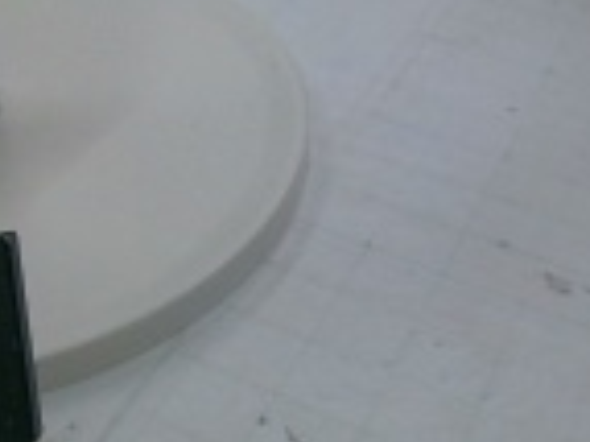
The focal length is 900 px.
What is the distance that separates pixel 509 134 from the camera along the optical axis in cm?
30.9

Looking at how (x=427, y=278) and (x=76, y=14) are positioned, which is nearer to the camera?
(x=427, y=278)

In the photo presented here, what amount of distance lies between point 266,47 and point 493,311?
0.429ft

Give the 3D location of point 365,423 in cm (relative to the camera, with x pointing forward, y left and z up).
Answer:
(22.0, -1.8, -5.0)

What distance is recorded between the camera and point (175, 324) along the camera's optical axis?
238 millimetres

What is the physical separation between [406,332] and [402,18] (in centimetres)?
16.5

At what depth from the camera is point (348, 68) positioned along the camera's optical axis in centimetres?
33.4

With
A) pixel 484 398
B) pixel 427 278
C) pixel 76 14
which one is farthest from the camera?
pixel 76 14

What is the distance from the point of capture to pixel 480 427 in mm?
220

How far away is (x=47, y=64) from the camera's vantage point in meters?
0.306

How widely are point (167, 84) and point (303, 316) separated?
0.333 feet

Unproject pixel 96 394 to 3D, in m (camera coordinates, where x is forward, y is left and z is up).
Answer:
(0.224, 0.048, -0.042)

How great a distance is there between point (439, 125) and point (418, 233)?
5.6cm

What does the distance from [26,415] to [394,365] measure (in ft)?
0.497

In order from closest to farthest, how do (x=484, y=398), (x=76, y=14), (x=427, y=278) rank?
(x=484, y=398) < (x=427, y=278) < (x=76, y=14)

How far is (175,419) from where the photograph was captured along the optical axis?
22.0 cm

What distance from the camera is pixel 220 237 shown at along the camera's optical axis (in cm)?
25.1

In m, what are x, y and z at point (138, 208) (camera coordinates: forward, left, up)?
(0.258, 0.044, 0.003)

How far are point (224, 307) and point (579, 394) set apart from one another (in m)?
0.097

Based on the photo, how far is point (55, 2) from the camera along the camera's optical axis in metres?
0.335

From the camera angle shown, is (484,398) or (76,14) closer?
(484,398)

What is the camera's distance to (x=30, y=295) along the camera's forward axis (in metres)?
0.234
